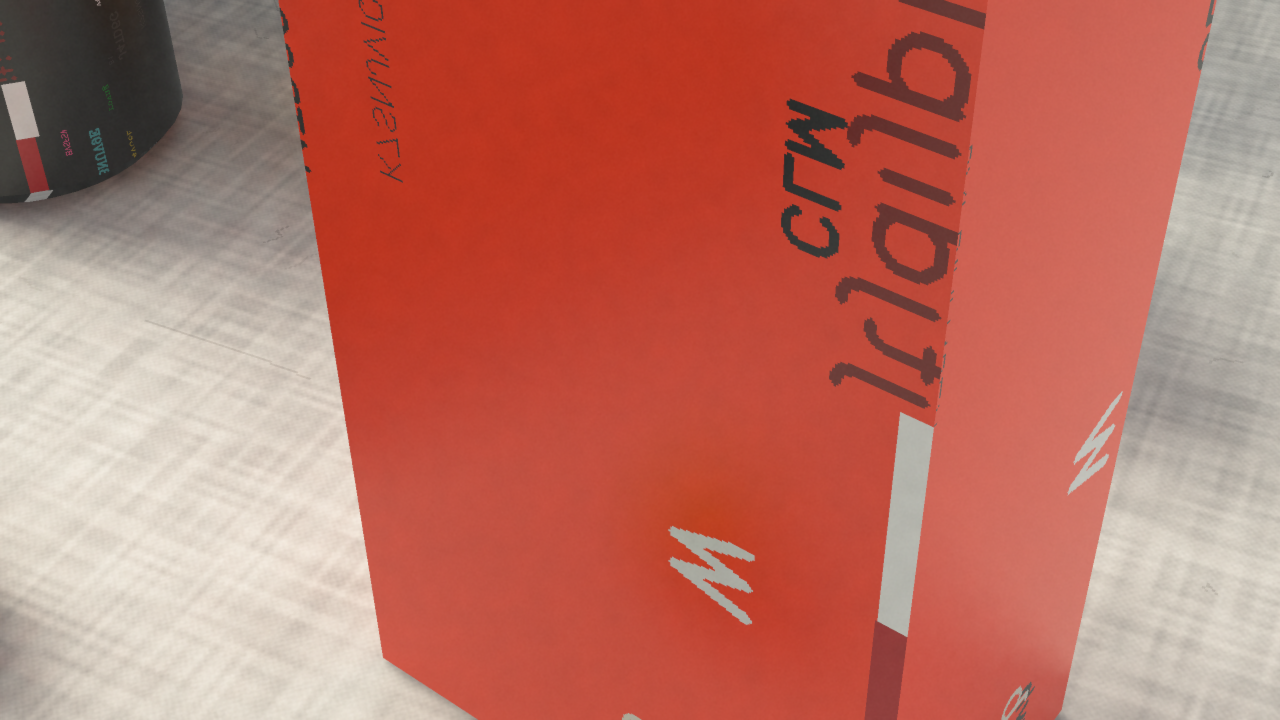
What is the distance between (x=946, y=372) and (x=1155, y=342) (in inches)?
8.11

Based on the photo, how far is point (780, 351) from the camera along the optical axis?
0.200 m

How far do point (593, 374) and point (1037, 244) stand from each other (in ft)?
0.201

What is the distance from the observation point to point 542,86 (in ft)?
0.666

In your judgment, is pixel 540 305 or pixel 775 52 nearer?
pixel 775 52

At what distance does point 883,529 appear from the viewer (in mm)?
205

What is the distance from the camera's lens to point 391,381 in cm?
25.8

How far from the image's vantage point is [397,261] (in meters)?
0.241

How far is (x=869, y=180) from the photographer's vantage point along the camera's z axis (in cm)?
17.8

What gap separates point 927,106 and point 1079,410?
0.080m

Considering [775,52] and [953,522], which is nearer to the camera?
[775,52]

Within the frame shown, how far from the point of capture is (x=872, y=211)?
0.591 ft

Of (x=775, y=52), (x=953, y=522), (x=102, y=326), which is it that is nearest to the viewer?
(x=775, y=52)

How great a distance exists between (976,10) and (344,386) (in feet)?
0.453

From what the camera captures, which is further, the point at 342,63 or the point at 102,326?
the point at 102,326

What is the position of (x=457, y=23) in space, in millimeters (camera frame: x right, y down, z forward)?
(-22, -40, 207)

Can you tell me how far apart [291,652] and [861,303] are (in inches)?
6.37

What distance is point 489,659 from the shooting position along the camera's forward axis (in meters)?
0.284

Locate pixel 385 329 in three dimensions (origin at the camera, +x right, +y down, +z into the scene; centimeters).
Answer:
(-3.7, -0.4, 25.2)

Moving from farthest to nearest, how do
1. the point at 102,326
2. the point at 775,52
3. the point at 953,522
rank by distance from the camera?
1. the point at 102,326
2. the point at 953,522
3. the point at 775,52

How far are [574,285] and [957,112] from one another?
66mm

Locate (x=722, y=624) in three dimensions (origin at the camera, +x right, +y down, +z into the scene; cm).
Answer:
(1.1, 3.6, 23.6)

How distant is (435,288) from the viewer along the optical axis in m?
0.238
